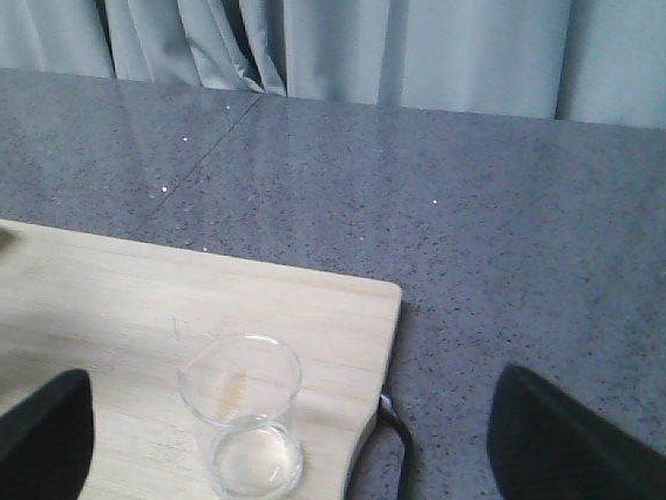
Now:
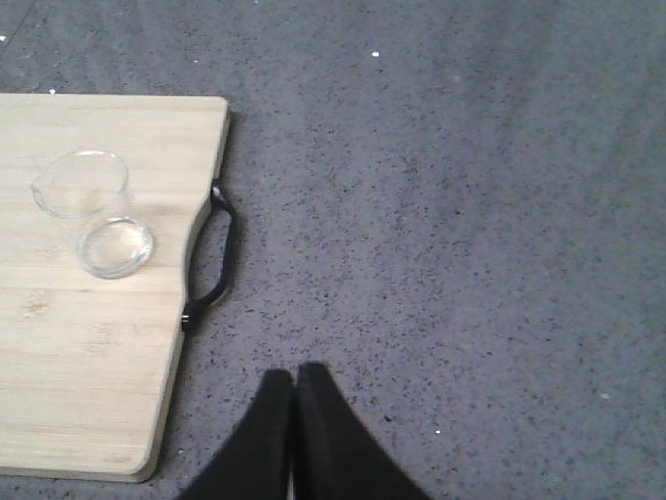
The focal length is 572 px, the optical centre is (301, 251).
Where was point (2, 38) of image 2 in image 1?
[164, 189]
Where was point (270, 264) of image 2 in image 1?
out of view
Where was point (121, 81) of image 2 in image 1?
[279, 248]
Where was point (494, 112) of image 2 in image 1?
out of view
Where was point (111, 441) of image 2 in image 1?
out of view
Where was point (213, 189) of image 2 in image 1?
[383, 399]
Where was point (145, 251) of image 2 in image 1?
[293, 476]
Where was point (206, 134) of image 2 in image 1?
[377, 325]
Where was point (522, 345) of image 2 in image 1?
out of view
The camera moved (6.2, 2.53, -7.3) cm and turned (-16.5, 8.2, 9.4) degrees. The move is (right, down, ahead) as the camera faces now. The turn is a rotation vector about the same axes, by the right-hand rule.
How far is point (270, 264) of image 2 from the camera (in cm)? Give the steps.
Same point in image 1: out of view, so can't triangulate
Depth ~ 36.1 cm
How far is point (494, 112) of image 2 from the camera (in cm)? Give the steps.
Same point in image 1: out of view, so can't triangulate
Depth ~ 44.0 cm
